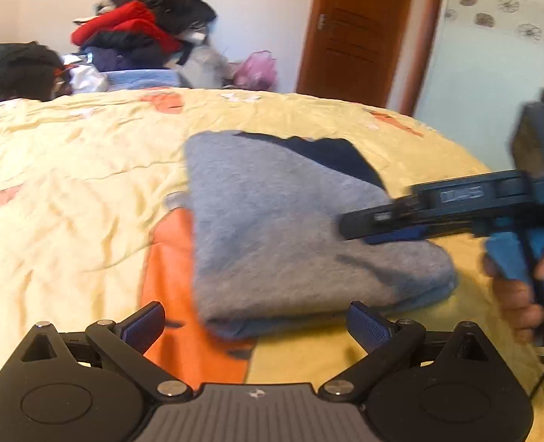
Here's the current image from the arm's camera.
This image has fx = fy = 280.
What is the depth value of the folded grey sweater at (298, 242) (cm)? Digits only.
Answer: 21.1
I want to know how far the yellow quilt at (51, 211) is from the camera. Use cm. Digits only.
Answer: 21.4
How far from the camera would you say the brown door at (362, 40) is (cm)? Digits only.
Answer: 219.9
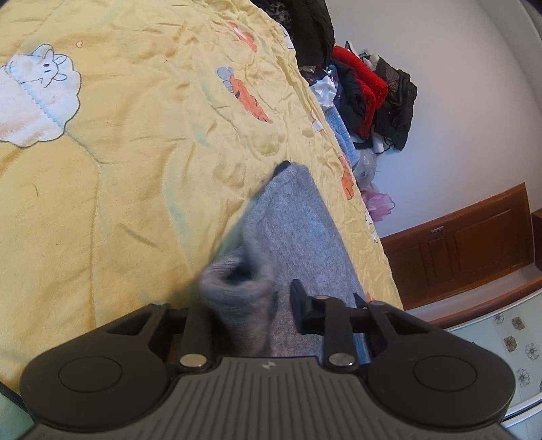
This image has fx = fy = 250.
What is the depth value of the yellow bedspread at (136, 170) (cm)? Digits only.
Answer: 12.1
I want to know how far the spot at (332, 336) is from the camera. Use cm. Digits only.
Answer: 7.1
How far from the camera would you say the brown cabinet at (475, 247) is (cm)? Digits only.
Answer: 202.4
